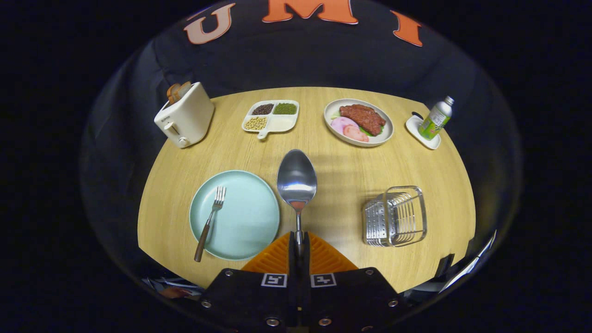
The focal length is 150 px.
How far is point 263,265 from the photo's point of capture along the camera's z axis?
8.1cm

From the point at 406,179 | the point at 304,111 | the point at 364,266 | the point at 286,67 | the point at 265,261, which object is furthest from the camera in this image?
the point at 286,67

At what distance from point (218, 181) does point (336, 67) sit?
662mm

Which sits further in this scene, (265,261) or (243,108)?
(243,108)

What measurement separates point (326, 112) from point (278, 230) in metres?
0.373

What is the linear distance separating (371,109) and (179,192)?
64.5 cm

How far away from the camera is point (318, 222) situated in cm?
27.8

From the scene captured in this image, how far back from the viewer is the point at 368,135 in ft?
1.239

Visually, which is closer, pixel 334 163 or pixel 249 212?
pixel 249 212

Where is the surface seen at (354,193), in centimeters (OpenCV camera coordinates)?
(11.6, 5.0, 30.2)

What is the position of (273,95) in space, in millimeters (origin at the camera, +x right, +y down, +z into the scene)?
(-107, -362, 538)

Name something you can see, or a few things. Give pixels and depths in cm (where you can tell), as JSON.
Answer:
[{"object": "green bottle", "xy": [435, 119]}, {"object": "white toaster", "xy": [183, 119], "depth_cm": 30.7}, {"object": "wire cutlery holder", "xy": [395, 216]}, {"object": "metal spoon", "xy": [297, 180], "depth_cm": 15.7}, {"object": "pale green plate", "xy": [249, 217], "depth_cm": 28.2}, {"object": "fork", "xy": [210, 222], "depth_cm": 26.1}]

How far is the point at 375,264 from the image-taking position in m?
0.218

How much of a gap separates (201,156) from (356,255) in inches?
19.41

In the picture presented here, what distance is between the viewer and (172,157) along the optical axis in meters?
0.403

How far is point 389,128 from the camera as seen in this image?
369 mm

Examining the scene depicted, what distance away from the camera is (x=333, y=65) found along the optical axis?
18.69 inches

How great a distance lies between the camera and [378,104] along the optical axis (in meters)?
0.468
